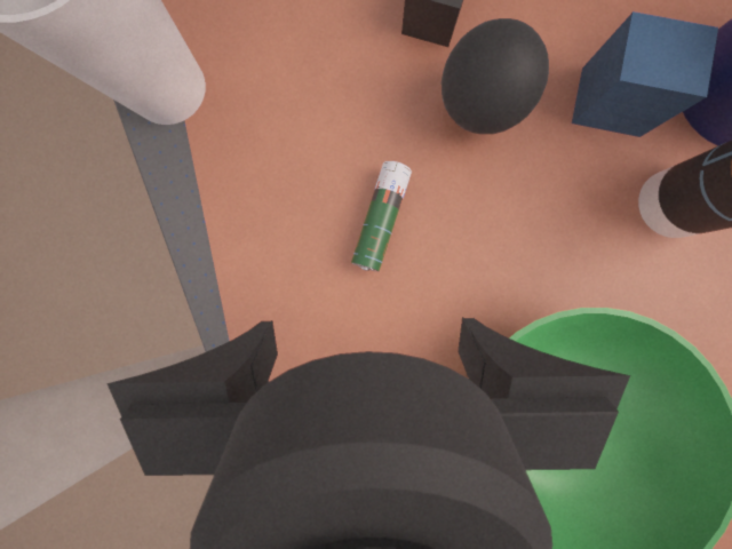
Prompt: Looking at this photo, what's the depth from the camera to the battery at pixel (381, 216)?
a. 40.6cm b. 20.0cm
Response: b.

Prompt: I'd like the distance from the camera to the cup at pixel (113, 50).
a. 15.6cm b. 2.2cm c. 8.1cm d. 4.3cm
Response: a.

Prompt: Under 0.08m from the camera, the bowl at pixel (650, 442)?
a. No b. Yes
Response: a.

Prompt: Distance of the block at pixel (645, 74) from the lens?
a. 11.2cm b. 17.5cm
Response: b.

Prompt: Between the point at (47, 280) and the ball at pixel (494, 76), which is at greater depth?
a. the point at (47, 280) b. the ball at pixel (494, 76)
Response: a.

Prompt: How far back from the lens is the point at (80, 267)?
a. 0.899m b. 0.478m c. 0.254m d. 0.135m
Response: a.

